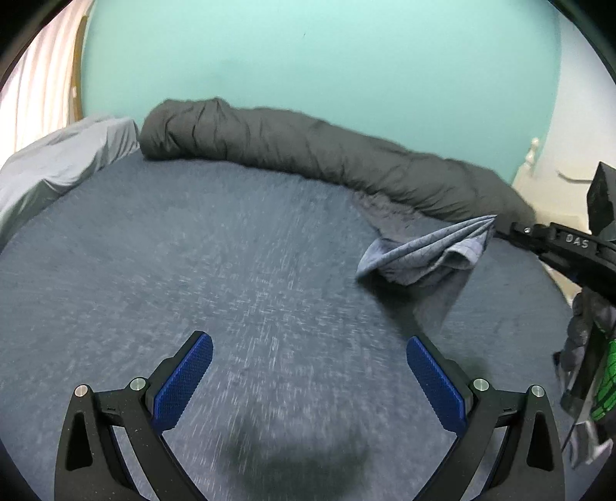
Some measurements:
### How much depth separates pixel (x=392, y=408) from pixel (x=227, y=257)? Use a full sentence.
From the camera, pixel (x=227, y=257) is more distant than pixel (x=392, y=408) by 16.1 centimeters.

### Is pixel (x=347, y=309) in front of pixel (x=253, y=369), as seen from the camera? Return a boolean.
False

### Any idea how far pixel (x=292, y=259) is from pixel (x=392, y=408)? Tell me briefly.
As the crow flies, pixel (x=292, y=259) to pixel (x=392, y=408) is 32.0 centimeters.

